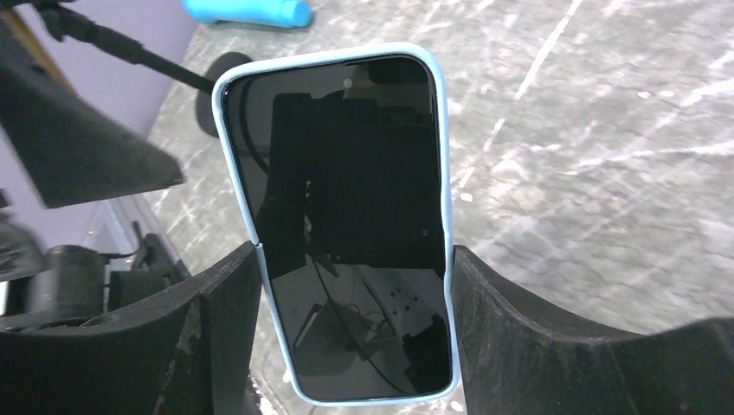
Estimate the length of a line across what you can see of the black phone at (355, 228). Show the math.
True span ~ 7.3 cm
Edge pixels: (252, 243), (451, 216)
Apparent span = sqrt((451 - 252)**2 + (243 - 216)**2) = 201 px
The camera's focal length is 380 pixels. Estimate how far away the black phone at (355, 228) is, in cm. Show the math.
Distance = focal length * true span / apparent span = 380 * 7.3 / 201 = 13.8 cm
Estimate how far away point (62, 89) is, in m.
0.175
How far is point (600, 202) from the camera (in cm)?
22.2
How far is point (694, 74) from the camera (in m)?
0.207
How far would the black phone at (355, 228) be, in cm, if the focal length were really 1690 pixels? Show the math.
Distance = focal length * true span / apparent span = 1690 * 7.3 / 201 = 61.4 cm
